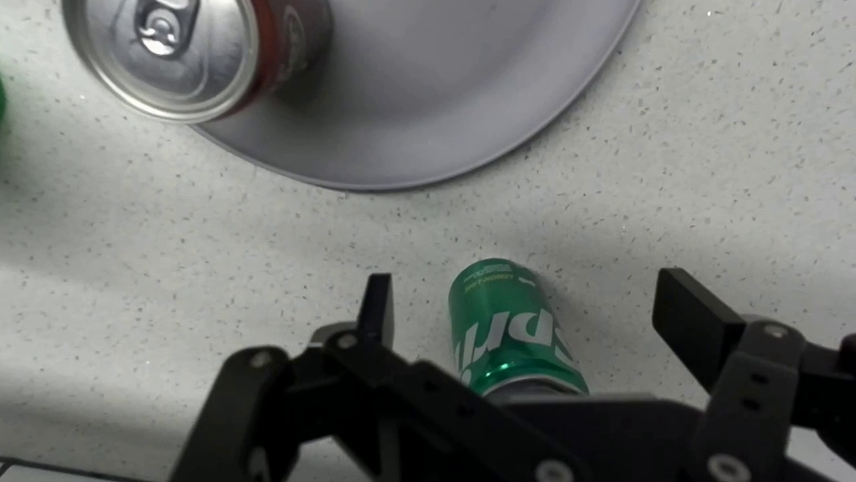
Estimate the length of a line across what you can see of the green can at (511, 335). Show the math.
Physical span ≈ 5.5 cm
Edge pixels: (455, 361), (555, 317)
Span in the image = √((555 - 455)² + (361 - 317)²) = 109 px
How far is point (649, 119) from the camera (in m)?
0.261
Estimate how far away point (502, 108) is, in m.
0.253
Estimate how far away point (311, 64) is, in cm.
23.0
